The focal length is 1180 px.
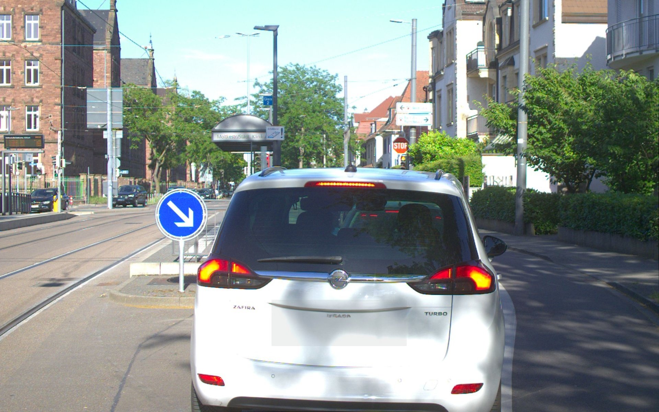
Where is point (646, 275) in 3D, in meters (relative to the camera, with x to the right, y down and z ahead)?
(5.53, 1.27, 20.34)

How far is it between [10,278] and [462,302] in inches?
559

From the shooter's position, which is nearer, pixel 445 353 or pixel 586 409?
pixel 445 353

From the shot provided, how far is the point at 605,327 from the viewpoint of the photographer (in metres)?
13.2

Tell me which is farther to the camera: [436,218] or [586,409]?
[586,409]

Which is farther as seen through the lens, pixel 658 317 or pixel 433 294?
pixel 658 317

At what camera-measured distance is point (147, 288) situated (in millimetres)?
15384

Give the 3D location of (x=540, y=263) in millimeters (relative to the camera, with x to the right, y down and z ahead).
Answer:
(4332, 1249, 23890)

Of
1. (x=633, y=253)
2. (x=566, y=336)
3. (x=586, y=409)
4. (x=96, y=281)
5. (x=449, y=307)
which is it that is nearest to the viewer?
(x=449, y=307)

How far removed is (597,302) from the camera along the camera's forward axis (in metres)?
16.1

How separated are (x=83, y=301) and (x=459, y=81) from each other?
185 ft

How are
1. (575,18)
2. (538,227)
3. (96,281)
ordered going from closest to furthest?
(96,281)
(538,227)
(575,18)

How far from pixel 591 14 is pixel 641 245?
26096mm

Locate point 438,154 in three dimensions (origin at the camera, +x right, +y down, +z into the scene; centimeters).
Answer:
(535, -228, 5672)

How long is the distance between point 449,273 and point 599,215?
22.5 meters

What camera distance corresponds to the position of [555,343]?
1199 cm

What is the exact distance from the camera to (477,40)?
66.7 meters

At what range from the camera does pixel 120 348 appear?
11037 millimetres

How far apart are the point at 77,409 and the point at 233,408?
6.74 feet

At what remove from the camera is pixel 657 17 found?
37.0 metres

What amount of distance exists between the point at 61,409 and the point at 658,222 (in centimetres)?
1814

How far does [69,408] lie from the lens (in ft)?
26.4

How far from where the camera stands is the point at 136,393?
28.1ft
